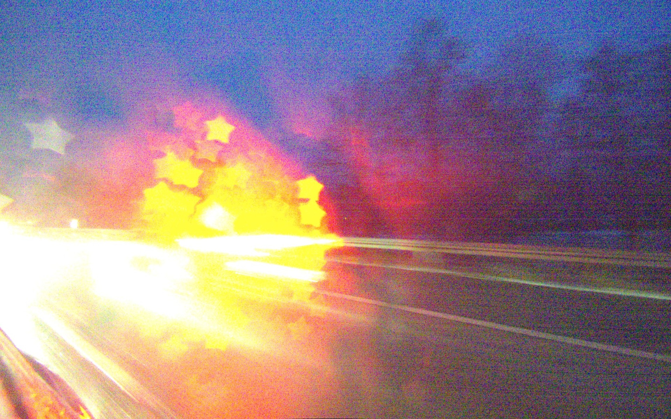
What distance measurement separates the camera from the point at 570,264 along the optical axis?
27.3 ft

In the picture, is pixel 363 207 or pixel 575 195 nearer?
pixel 363 207

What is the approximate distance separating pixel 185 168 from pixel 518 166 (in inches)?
2171

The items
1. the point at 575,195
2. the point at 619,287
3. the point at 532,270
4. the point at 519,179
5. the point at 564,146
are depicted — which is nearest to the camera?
the point at 619,287

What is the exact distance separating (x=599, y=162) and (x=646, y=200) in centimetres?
570

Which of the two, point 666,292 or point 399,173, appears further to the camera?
point 399,173

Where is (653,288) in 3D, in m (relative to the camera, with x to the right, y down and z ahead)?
(5.79, 1.40, 6.25)

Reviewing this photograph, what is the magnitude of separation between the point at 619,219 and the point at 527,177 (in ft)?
31.6

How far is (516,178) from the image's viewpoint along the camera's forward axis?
1003 inches

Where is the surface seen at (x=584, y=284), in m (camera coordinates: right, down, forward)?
(5.13, 1.48, 7.02)

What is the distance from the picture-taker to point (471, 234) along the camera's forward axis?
28.1ft

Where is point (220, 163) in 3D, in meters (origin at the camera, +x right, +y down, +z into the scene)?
(-19.64, -7.71, 62.40)

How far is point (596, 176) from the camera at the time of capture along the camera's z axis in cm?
3445

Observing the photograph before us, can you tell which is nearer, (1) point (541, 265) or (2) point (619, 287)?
(2) point (619, 287)

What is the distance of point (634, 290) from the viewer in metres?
6.32

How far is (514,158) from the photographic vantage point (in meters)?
24.3

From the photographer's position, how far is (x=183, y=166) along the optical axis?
2429 inches

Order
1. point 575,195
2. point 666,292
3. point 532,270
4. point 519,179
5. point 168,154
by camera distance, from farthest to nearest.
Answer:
point 168,154
point 575,195
point 519,179
point 532,270
point 666,292

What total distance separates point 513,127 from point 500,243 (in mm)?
19117

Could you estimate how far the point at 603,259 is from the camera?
6886mm

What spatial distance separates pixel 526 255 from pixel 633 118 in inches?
1146

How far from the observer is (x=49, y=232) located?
25592mm

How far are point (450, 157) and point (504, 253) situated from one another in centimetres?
1725
